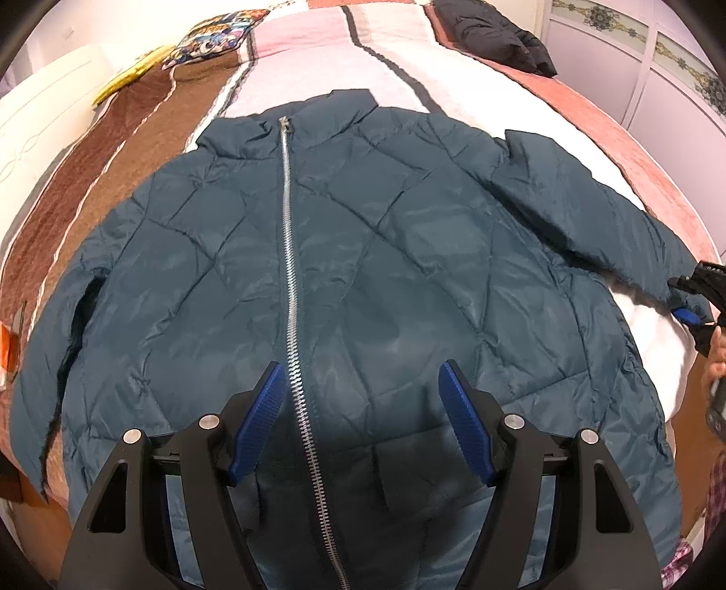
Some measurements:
What's the range from the camera to pixel (x=134, y=319)? Roughly is fine.
Answer:
I'd estimate 7 in.
Is pixel (x=194, y=360) less than 4 in away from where the picture was taken? Reply YES or NO.
Answer:
NO
camera to pixel (x=479, y=328) distance pls
Roughly is fine.
Answer:
6 in.
how about pixel (x=443, y=496), is it farther than 3 in from the camera
Reply YES or NO.
Answer:
YES
What distance separates pixel (x=370, y=309) from the camera? Roughly is fine.
Answer:
About 7 in from the camera.
Need depth of pixel (x=393, y=78) from the camera. Roughly is fine.
Answer:
I'd say 17 in.
Is pixel (x=544, y=217) more than 20 in from where the picture was taken? Reply YES or NO.
Answer:
NO
